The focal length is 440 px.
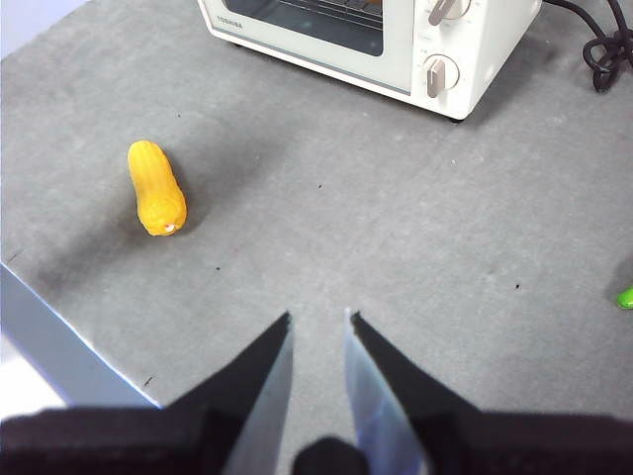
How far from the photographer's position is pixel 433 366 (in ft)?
1.187

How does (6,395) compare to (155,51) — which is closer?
(6,395)

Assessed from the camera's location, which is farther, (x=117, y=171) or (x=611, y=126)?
(x=117, y=171)

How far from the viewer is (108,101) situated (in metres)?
0.582

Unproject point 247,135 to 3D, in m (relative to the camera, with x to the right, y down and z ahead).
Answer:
(-0.090, -0.119, 0.523)

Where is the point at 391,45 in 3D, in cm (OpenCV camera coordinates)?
(6.6, -18.8, 44.0)

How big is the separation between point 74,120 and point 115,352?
332mm

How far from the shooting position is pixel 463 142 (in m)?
0.481

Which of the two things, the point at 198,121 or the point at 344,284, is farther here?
the point at 198,121

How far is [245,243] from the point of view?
444 millimetres

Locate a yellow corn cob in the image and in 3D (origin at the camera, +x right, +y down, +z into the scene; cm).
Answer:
[157,187], at (-16.6, -4.9, 44.6)

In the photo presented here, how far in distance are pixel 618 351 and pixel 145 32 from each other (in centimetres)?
69.7

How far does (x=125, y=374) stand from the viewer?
386 mm

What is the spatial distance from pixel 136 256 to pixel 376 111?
30.7cm

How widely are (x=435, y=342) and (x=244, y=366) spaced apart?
0.305 metres

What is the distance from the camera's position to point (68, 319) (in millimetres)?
420

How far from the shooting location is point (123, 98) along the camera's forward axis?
581 millimetres

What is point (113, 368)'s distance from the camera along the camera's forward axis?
390 millimetres
